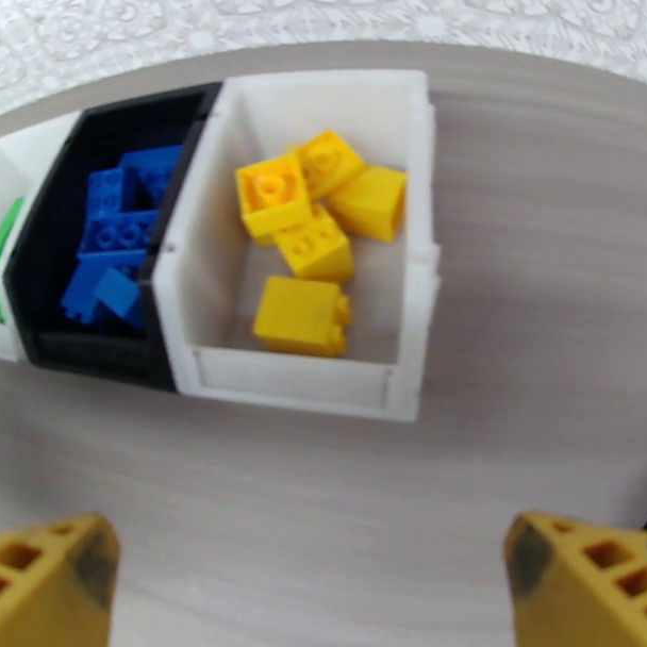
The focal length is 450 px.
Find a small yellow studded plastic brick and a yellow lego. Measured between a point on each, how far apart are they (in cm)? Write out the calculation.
Small yellow studded plastic brick: at (330, 163), depth ≈ 24.0 cm
Yellow lego: at (303, 315), depth ≈ 22.2 cm
Gap in the image plane ≈ 8.7 cm
Depth gap = 24.0 - 22.2 = 1.8 cm
Total distance = √(gap in the image plane² + depth gap²) = √(8.7² + 1.8²) = 8.9 cm
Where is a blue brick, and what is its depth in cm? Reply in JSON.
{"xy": [114, 291], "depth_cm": 22.9}
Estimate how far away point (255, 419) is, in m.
0.24
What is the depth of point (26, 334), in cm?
23.3
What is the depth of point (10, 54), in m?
0.39
